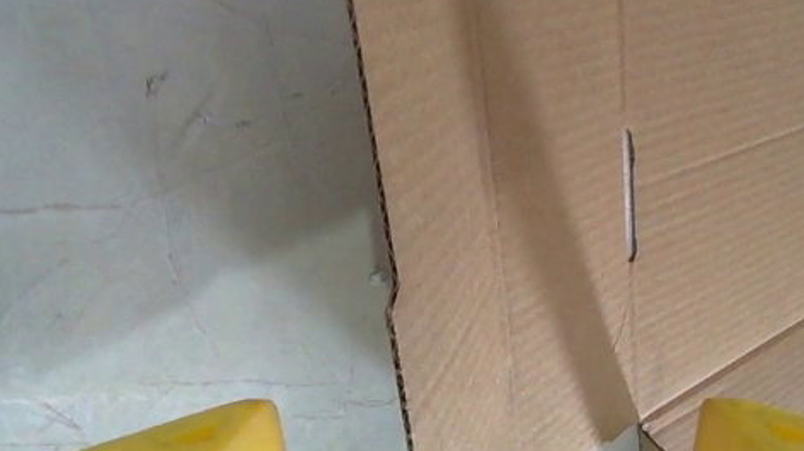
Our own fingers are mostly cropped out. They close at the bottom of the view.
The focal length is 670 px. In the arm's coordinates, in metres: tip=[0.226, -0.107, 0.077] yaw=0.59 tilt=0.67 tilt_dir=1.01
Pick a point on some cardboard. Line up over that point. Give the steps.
Cardboard: at (680, 148)
Where the gripper would land: (316, 305)
Offset right in the image ≈ 0.112 m
Offset up in the image ≈ 0.024 m
Image right, in the arm's axes = (cos(yaw), sin(yaw)) = (cos(0.59), sin(0.59)) = (0.831, 0.556)
Image up, in the arm's axes = (-sin(yaw), cos(yaw)) = (-0.556, 0.831)
Move = offset right × image right + offset up × image up = 0.112 × (0.831, 0.556) + 0.024 × (-0.556, 0.831) = (0.080, 0.082) m
Goal = tip + move = (0.226, -0.107) + (0.080, 0.082) = (0.306, -0.025) m
Length of the move = √(0.080² + 0.082²) = 0.115 m
Lined up to begin with (within 0.02 m)? 0.115 ≥ 0.02, so no
